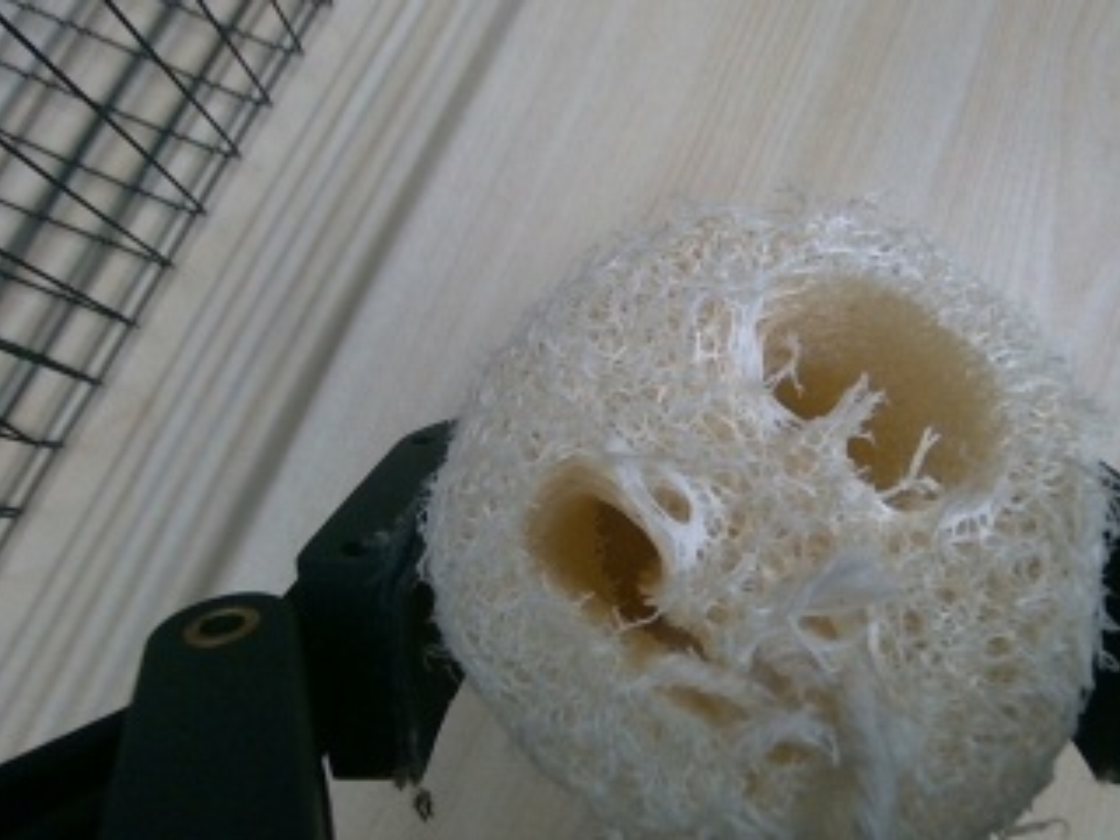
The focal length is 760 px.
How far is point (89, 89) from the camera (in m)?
0.158
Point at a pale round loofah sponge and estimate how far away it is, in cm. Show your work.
Location: (768, 526)
Edge pixels: (428, 523), (1107, 523)
Size in pixels = 1107 − 428 = 679 px
True size ≈ 5.1 cm
Distance from the camera = focal length × true size / size in pixels = 760 × 5.1 / 679 = 5.7 cm
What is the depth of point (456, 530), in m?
0.056
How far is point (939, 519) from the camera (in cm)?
5.4
